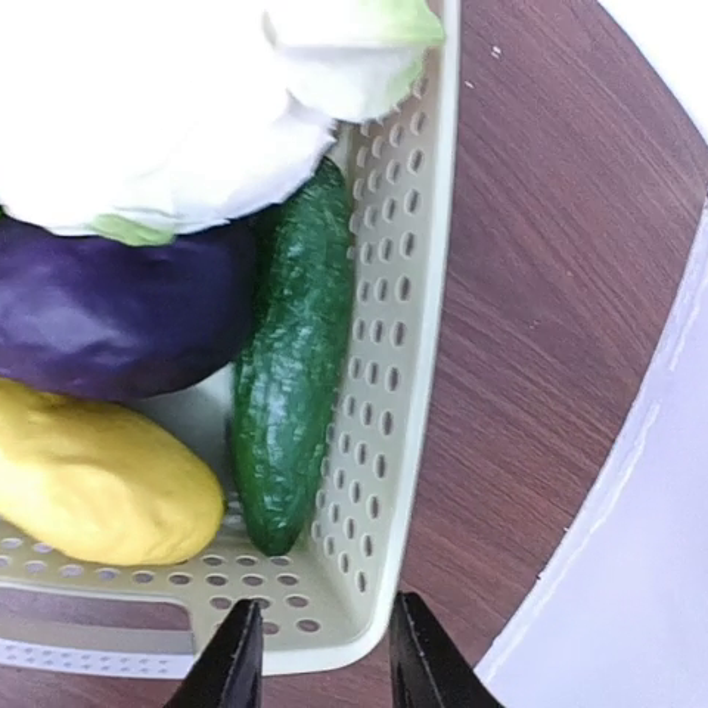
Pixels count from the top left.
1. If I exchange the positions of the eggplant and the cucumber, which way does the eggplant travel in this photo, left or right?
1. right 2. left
1. right
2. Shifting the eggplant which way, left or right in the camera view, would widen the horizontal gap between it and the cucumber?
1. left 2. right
1. left
